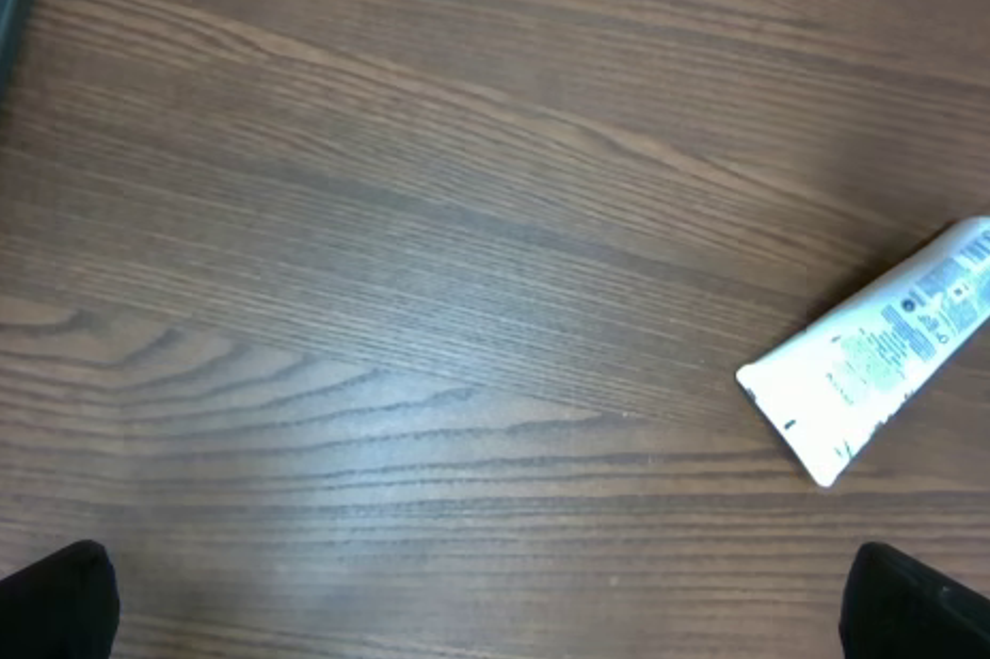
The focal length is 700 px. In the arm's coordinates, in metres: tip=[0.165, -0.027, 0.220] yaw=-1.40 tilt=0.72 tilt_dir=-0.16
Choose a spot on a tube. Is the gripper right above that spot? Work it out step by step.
Tube: at (837, 378)
Going straight down, the gripper lands at: (324, 514)
Offset right in the image ~ 0.263 m
Offset up in the image ~ 0.070 m
Image right, in the arm's axes = (cos(yaw), sin(yaw)) = (cos(-1.40), sin(-1.40)) = (0.170, -0.985)
Image up, in the arm's axes = (-sin(yaw), cos(yaw)) = (0.985, 0.170)
Move = offset right * image right + offset up * image up = 0.263 * (0.170, -0.985) + 0.070 * (0.985, 0.170) = (0.114, -0.247) m
Goal = tip + move = (0.165, -0.027) + (0.114, -0.247) = (0.279, -0.274) m
Distance to move = sqrt(0.114**2 + (-0.247)**2) = 0.272 m
Lined up (within 0.02 m)? 0.272 >= 0.02, so no
